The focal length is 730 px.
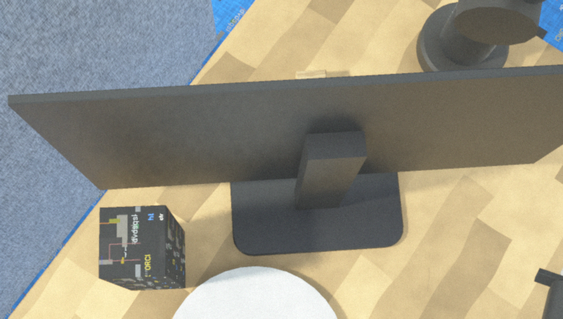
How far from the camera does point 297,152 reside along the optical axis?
0.752 m

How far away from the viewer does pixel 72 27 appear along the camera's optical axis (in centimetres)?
120.8

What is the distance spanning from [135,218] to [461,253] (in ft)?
1.417

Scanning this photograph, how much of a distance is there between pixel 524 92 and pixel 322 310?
0.413 meters

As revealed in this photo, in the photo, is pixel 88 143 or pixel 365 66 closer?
pixel 88 143

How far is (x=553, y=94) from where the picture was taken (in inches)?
24.35

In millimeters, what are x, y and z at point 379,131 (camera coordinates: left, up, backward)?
(-94, 26, -696)

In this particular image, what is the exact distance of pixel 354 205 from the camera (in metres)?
0.940

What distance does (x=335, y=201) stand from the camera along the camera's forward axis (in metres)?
0.890

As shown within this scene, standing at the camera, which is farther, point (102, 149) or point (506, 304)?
point (506, 304)

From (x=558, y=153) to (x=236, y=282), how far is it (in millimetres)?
462

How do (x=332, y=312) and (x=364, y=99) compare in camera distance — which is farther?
(x=332, y=312)

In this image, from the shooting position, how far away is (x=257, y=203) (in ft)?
3.076

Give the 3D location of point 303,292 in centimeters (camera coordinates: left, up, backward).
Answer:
(-2.8, -16.6, -90.8)

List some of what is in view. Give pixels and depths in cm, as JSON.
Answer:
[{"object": "monitor", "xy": [305, 143], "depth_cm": 69.4}, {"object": "box", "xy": [141, 248], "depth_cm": 73.8}]

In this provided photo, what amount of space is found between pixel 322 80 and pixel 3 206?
1017 millimetres

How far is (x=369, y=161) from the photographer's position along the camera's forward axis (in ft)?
2.663

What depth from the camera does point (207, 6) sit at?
67.88 inches
